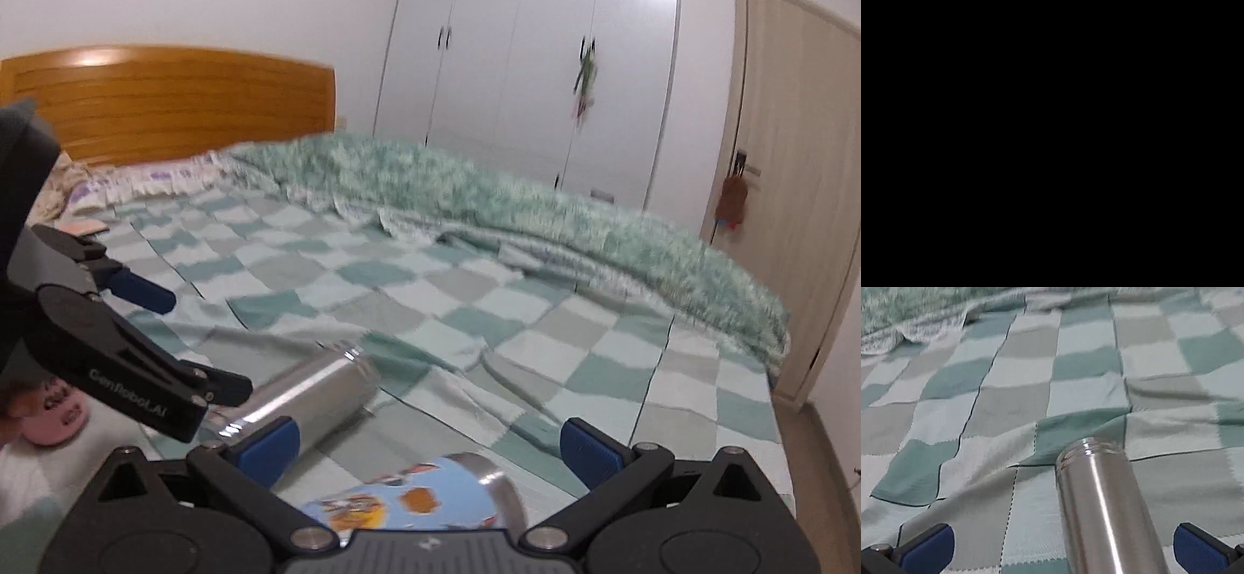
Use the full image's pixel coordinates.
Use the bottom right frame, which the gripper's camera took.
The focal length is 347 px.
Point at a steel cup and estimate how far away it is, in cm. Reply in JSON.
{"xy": [1108, 530], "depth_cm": 20.1}
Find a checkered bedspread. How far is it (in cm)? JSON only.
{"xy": [882, 429], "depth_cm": 43.8}
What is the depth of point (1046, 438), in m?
0.35
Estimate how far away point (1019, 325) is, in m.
0.64
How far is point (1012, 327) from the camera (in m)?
0.64
